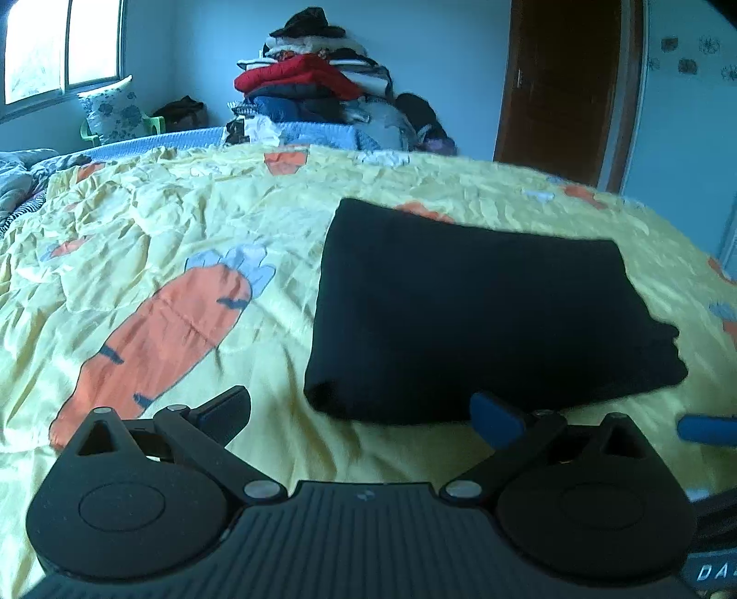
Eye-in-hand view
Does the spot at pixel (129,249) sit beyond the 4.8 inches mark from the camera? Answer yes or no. yes
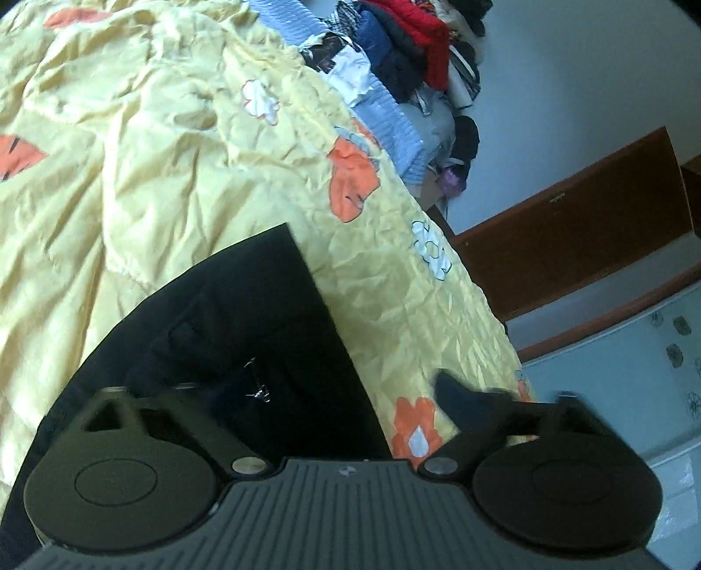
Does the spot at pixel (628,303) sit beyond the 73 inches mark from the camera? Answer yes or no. no
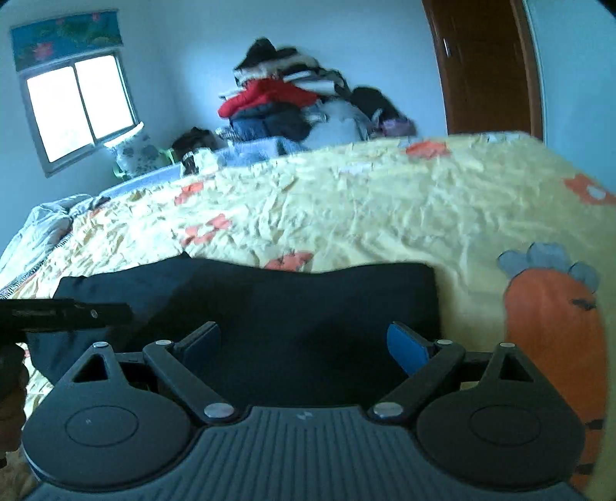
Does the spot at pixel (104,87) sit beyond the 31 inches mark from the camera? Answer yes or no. yes
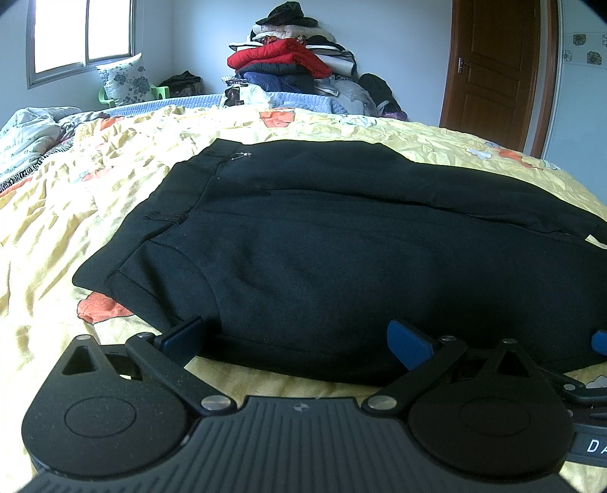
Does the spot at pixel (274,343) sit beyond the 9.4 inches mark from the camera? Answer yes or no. no
